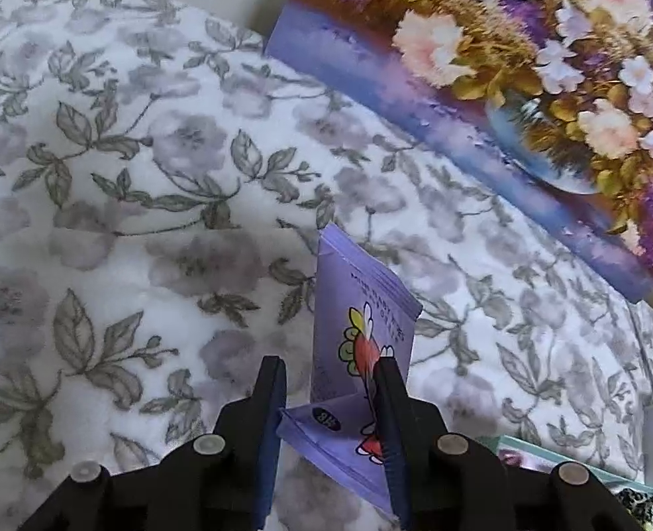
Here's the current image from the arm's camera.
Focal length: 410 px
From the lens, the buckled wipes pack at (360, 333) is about 14.3 centimeters away.
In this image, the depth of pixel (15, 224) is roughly 21.3 centimeters.
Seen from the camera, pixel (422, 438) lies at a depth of 8.4 centimeters.
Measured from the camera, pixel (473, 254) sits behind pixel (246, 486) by 29.7 centimeters.
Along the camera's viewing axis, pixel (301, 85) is 38.8 centimeters out.
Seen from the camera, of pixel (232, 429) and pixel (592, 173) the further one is pixel (592, 173).
